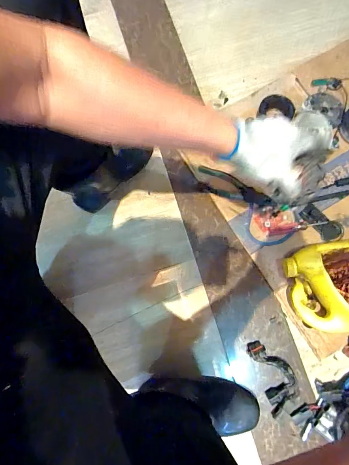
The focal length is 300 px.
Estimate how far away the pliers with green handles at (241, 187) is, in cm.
73.2
